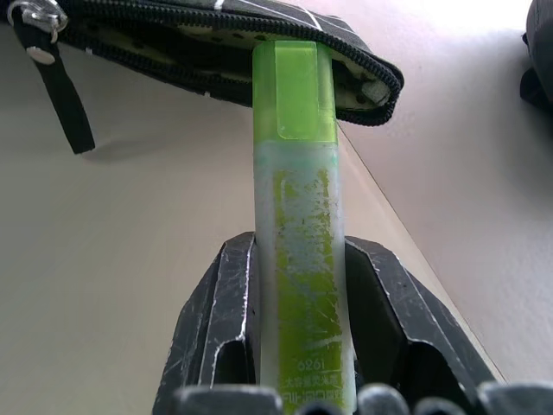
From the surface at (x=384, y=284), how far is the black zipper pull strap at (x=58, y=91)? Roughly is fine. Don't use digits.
one hundred thirty-one millimetres
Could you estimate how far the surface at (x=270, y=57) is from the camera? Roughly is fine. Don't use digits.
ninety-two millimetres
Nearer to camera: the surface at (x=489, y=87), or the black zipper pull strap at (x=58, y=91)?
the black zipper pull strap at (x=58, y=91)
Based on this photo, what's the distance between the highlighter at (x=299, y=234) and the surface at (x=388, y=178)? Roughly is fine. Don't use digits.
one hundred twenty millimetres
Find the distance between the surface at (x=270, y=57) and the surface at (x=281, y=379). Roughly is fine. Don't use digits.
eighty-three millimetres
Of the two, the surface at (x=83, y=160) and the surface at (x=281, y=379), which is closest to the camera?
the surface at (x=281, y=379)
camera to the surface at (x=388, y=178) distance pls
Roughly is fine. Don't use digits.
one hundred eighty-eight millimetres
